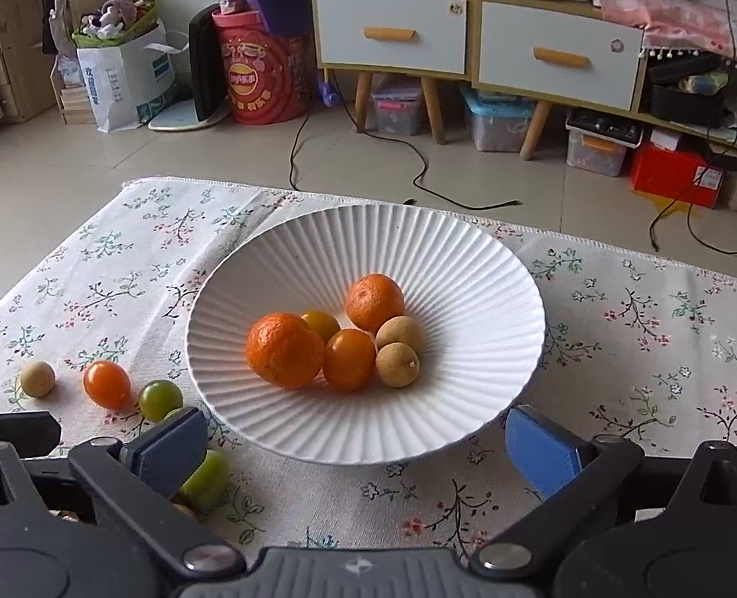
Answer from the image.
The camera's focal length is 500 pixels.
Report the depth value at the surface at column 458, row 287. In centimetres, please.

~32.4 centimetres

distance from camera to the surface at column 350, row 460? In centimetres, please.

~21.6 centimetres

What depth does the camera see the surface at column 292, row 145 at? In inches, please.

~49.7 inches

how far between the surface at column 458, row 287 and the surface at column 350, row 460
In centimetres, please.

~15.0 centimetres

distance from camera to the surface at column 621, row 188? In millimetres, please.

~1080 millimetres

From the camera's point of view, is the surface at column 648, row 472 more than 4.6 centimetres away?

yes

